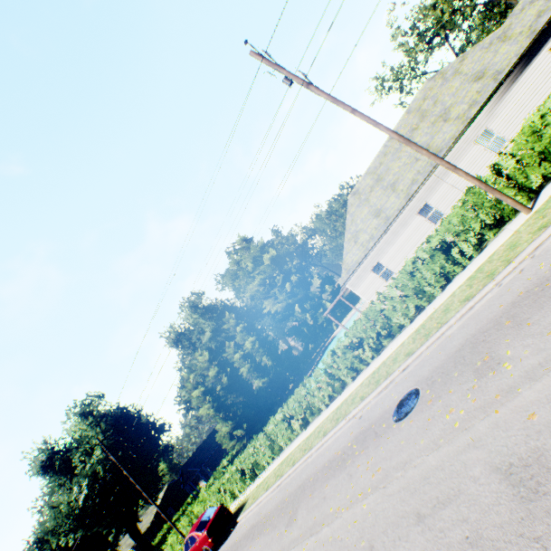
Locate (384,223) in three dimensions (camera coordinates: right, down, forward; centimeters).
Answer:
(783, -376, 2086)

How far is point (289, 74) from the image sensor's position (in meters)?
11.4

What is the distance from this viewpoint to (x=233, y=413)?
36248 mm

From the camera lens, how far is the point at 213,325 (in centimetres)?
5731

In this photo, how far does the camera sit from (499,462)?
4255 millimetres

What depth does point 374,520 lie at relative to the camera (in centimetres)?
583

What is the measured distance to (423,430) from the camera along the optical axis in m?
6.47

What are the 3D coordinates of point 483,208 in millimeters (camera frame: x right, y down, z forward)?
(8119, -2617, 11437)

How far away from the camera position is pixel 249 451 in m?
18.8

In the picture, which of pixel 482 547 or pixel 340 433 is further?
pixel 340 433

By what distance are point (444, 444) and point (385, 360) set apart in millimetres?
6679

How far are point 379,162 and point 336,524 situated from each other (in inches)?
934

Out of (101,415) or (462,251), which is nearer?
(462,251)

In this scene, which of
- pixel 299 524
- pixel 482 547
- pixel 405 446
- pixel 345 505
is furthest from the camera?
pixel 299 524

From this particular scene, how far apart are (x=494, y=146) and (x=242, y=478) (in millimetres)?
26544

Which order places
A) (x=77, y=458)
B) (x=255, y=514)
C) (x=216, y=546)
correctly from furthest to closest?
(x=77, y=458) → (x=216, y=546) → (x=255, y=514)

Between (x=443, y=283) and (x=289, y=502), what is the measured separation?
404 inches

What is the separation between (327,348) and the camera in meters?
43.8

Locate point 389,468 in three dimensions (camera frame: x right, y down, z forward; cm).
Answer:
(258, 437, 663)

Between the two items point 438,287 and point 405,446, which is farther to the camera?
point 438,287

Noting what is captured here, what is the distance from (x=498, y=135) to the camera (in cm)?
1711

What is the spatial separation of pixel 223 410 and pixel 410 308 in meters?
30.9

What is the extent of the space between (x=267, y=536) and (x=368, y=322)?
29.6 feet
